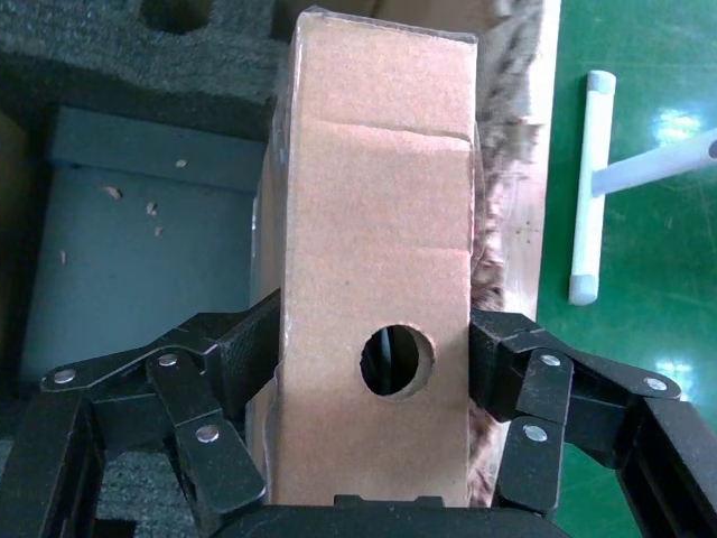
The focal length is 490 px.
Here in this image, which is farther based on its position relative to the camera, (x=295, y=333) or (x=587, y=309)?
(x=587, y=309)

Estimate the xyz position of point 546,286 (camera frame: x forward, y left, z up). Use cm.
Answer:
(121.6, -45.8, -4.3)

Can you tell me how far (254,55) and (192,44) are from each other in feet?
0.131

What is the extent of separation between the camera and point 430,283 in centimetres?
13.0

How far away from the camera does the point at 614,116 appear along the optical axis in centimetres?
125.3

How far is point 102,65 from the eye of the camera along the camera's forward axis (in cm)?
29.5

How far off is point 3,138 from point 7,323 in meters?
0.136

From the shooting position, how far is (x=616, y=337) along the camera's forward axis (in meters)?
1.267

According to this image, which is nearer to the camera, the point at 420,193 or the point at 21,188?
the point at 420,193

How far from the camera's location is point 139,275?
36.7cm

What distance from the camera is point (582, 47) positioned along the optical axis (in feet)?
4.032

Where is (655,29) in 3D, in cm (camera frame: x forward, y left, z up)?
(127.4, -75.5, 60.8)

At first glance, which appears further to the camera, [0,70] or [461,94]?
[0,70]

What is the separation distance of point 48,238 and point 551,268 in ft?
3.662

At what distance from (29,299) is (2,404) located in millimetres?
83

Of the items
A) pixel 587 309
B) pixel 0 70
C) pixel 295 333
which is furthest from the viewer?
pixel 587 309

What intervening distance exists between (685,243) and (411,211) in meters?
1.449

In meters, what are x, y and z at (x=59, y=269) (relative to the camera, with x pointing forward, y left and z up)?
(0.357, 0.225, 0.000)

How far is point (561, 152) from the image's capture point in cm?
122.2

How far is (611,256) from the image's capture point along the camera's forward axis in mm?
1258

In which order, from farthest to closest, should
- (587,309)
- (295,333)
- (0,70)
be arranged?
1. (587,309)
2. (0,70)
3. (295,333)

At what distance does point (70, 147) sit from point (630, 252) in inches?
50.90

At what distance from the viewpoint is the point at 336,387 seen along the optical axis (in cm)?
12.2
